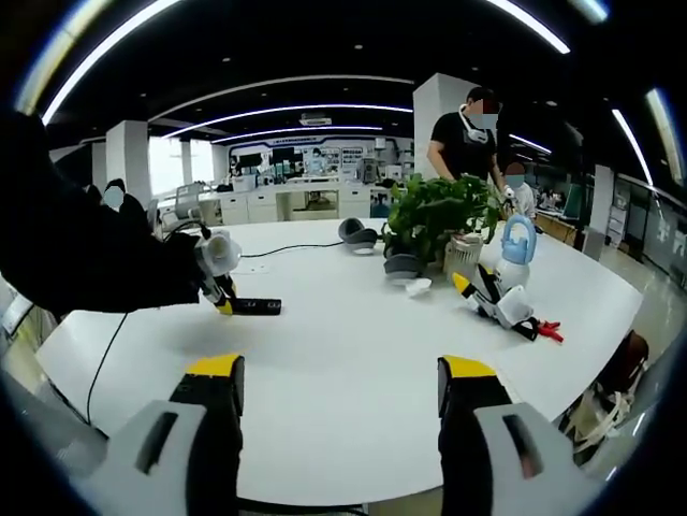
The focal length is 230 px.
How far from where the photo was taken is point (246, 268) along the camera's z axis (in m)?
0.680

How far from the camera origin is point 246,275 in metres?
0.635

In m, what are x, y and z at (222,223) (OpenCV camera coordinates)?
(-1.491, -0.438, 2.537)

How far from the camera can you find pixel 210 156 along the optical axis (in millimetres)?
4522

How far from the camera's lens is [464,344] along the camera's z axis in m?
0.373

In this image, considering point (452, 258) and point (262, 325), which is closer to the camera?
point (262, 325)

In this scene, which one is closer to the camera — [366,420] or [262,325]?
[366,420]

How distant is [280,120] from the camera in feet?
14.195

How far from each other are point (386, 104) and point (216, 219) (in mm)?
3621

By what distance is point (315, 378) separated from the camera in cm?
31.4

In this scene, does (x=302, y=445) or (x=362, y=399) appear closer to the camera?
(x=302, y=445)

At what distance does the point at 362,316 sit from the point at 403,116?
4984 mm

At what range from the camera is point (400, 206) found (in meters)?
0.622

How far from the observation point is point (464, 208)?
552 millimetres

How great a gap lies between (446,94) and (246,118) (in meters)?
4.137

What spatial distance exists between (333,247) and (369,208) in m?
1.874

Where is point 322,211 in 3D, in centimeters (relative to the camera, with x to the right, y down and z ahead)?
(-24.9, -60.3, 287.3)
